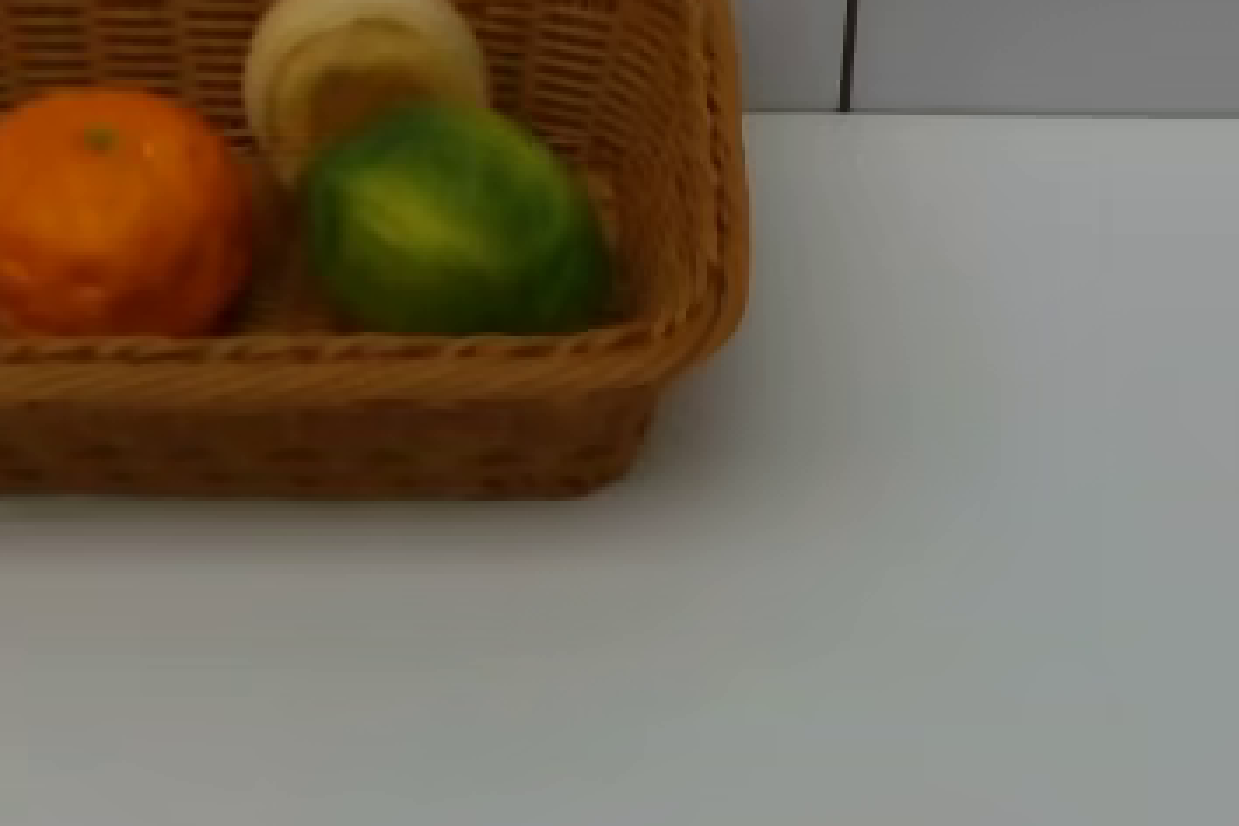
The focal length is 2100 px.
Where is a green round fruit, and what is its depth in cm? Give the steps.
Pixel: (446, 229)
Endpoints: (306, 218), (596, 218)
Apparent span = 596 − 306 = 290 px
Physical span ≈ 7.2 cm
Depth = focal length × physical span / apparent span = 2100 × 7.2 / 290 = 52.1 cm
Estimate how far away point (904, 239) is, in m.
0.62
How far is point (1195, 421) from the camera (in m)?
0.57
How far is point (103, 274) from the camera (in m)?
0.52
